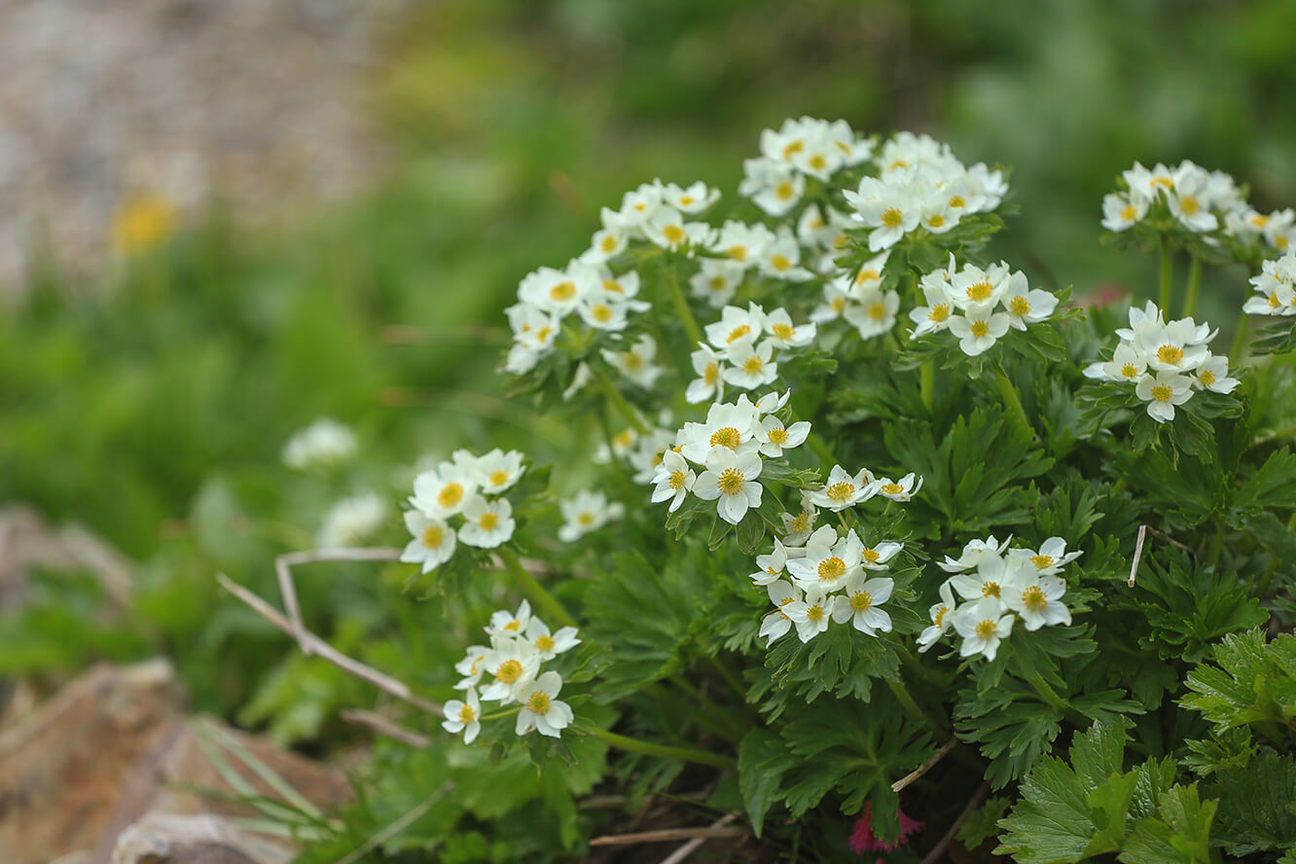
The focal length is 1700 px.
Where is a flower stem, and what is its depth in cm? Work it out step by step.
Position in the image: (659, 749)
Edge pixels: (577, 727), (737, 766)
Apparent size = sqrt((737 - 577)^2 + (766 - 727)^2) = 165 px
Physical size: about 5.7 cm
Depth = focal length * physical size / apparent size = 1700 * 5.7 / 165 = 58.7 cm
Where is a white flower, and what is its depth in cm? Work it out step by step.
Position in the image: (730, 482)
Edge pixels: (723, 447), (737, 523)
Apparent size = sqrt((737 - 723)^2 + (523 - 447)^2) = 77 px
Physical size: about 2.3 cm
Depth = focal length * physical size / apparent size = 1700 * 2.3 / 77 = 50.8 cm
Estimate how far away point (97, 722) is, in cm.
82.2
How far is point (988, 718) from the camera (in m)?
0.536
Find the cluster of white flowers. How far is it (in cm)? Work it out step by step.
Position in the image: (921, 191)
Edge pixels: (846, 202), (1002, 175)
Apparent size = sqrt((1002 - 846)^2 + (202 - 175)^2) = 158 px
Physical size: about 5.1 cm
Depth = focal length * physical size / apparent size = 1700 * 5.1 / 158 = 54.9 cm
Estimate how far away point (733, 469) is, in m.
0.504
